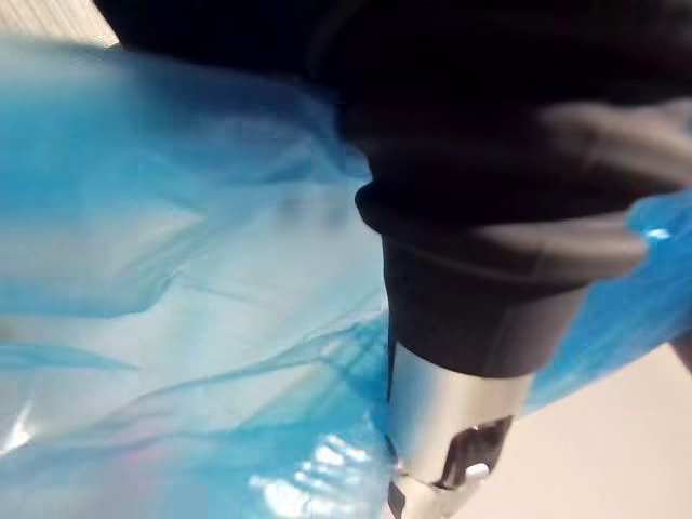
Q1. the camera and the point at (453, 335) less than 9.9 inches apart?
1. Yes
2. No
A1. 1

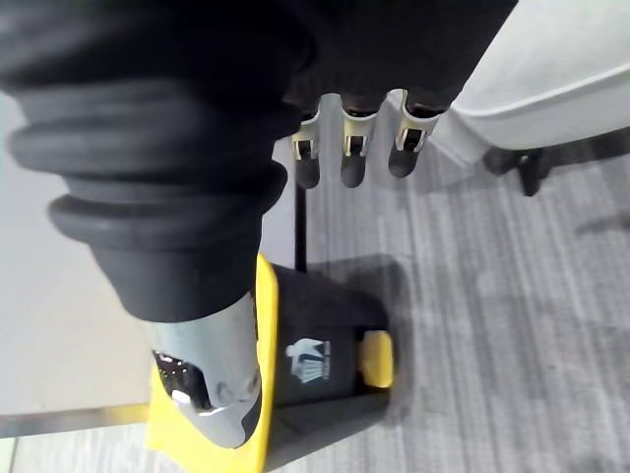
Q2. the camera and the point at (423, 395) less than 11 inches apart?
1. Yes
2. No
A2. 2

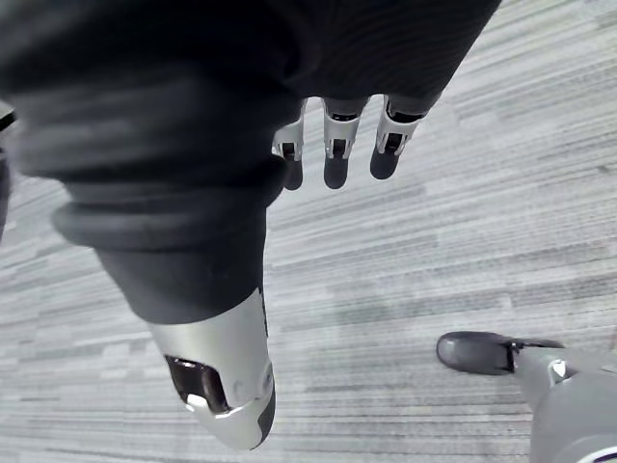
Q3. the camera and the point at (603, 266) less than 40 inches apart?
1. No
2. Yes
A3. 2

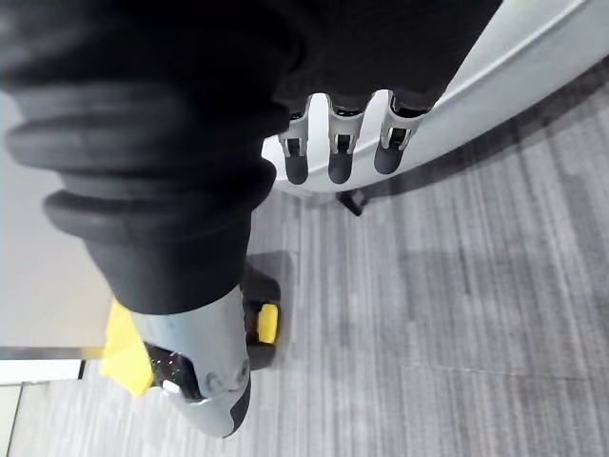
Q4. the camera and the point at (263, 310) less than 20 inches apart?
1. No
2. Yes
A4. 1

